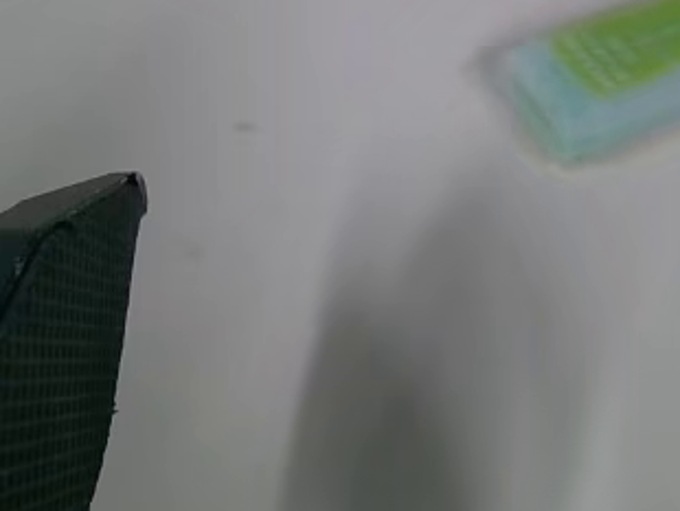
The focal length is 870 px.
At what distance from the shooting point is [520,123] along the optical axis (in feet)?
0.518

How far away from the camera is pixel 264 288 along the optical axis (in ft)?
0.456

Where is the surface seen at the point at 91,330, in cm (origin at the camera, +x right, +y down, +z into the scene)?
(-2.4, 0.7, 8.5)

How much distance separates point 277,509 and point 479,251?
0.052m

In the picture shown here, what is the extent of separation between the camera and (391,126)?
0.523 ft

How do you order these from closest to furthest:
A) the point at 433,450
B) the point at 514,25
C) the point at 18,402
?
the point at 18,402, the point at 433,450, the point at 514,25

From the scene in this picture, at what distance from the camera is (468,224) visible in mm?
146

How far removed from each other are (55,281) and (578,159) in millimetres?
104

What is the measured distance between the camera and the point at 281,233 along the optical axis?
145mm

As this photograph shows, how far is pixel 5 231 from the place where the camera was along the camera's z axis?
75mm

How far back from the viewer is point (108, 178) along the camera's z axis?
0.101m

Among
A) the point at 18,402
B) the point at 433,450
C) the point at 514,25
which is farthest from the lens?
the point at 514,25

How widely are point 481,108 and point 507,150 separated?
0.036ft

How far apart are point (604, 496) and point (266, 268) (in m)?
0.060

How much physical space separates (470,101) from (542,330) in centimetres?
4.9

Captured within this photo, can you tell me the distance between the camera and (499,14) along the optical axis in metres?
0.175

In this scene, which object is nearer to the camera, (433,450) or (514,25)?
(433,450)

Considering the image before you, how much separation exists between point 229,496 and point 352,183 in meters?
0.057

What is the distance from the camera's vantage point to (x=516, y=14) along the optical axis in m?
0.175

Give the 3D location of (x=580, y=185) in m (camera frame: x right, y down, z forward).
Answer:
(0.042, -0.012, 0.149)

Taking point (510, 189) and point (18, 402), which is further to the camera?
point (510, 189)

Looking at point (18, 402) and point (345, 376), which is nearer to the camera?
point (18, 402)

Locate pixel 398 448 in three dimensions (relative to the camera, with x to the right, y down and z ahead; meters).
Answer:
(0.008, 0.027, 0.126)
